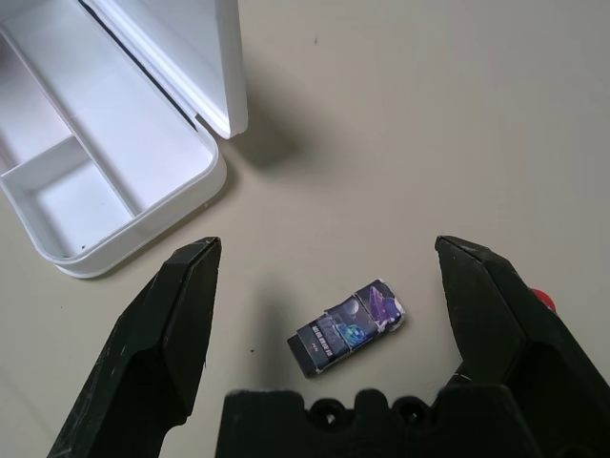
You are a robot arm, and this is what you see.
Measured point to point, the point at <223, 316> and the small dark block at <348, 326> are 0.05 metres apart.
The scene depth at the small dark block at <348, 326> is 0.13 metres.
The point at <172, 154> has a depth from the camera of 0.18 metres.
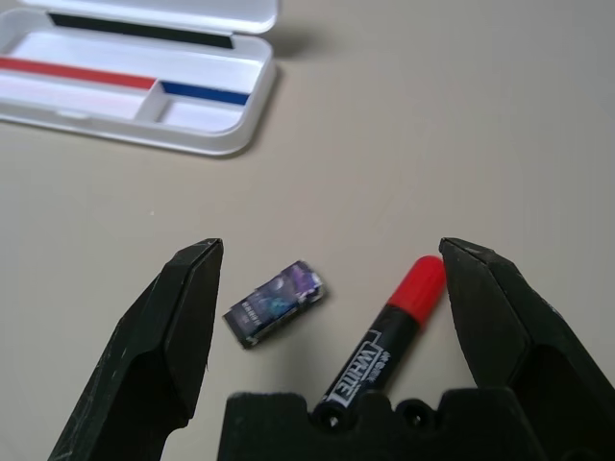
Measured point to point, the block at <276, 303> and the point at <154, 364> are 0.08 metres apart.
The scene depth at the block at <276, 303> is 0.16 metres.
The point at <107, 182> has a depth from the camera of 0.21 metres.
